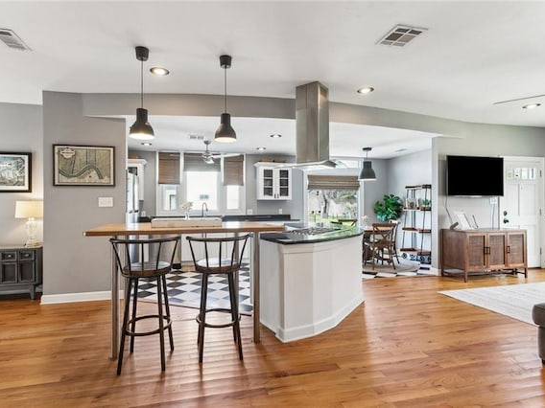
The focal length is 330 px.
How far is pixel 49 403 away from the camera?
1.96m

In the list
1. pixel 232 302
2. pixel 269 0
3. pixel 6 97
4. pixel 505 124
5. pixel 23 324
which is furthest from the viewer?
pixel 505 124

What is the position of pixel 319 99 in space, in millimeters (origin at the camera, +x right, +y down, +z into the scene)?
(526, -1197, 3738)

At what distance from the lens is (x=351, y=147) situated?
6706 millimetres

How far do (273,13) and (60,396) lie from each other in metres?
2.98

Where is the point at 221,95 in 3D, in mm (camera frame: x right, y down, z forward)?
(-659, -1391, 4140)

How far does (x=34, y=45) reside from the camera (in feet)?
9.13

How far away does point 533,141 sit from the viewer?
20.4ft

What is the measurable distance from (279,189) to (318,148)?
3.49m

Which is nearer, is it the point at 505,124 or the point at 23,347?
the point at 23,347

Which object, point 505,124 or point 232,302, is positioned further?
point 505,124

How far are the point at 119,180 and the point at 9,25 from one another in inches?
80.4

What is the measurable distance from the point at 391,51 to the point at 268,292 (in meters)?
2.53

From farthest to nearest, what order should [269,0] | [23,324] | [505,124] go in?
[505,124] > [23,324] > [269,0]

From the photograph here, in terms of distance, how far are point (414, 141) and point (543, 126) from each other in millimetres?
2445

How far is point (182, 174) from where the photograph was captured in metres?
6.92

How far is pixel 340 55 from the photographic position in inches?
122

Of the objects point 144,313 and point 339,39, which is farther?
point 144,313

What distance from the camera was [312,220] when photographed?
7777mm

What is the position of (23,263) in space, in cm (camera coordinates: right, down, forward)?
(-318, 77, 404)

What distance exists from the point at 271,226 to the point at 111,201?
254 centimetres

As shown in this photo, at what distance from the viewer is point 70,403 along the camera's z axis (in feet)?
6.43

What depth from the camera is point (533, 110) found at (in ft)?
16.7
